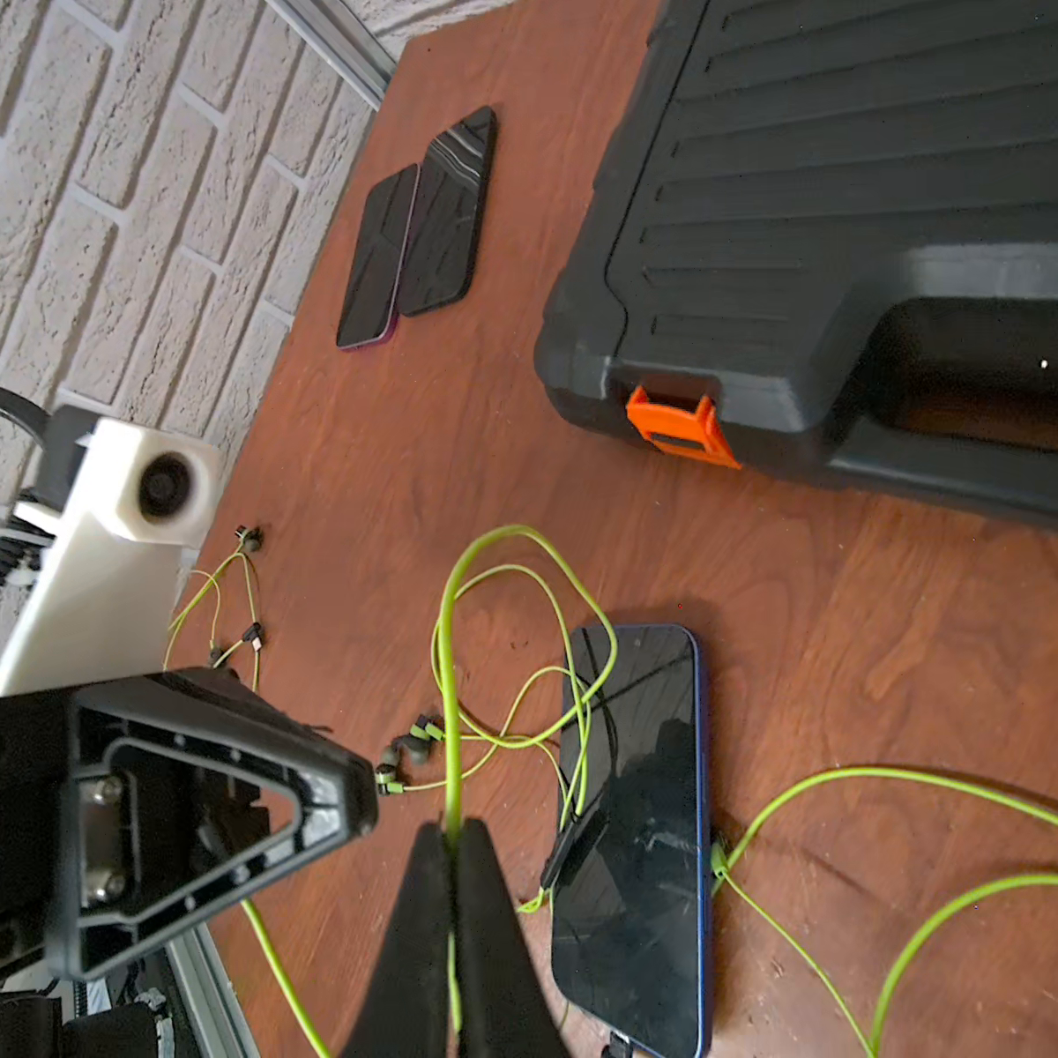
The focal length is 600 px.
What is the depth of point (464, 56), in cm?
48.9
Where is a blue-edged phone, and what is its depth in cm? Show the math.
Position in the image: (629, 901)
Endpoints: (557, 841), (708, 841)
Span in pixels = 708 - 557 = 151 px
Actual span ≈ 6.2 cm
Distance from the camera = focal length · actual span / span in pixels = 600 · 6.2 / 151 = 24.6 cm
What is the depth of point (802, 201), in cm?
18.8
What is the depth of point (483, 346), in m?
0.388
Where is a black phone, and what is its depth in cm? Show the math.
Position in the image: (458, 156)
Endpoints: (431, 310), (464, 119)
Span in pixels = √((464 - 431)² + (310 - 119)²) = 194 px
Actual span ≈ 14.6 cm
Distance from the camera = focal length · actual span / span in pixels = 600 · 14.6 / 194 = 45.2 cm
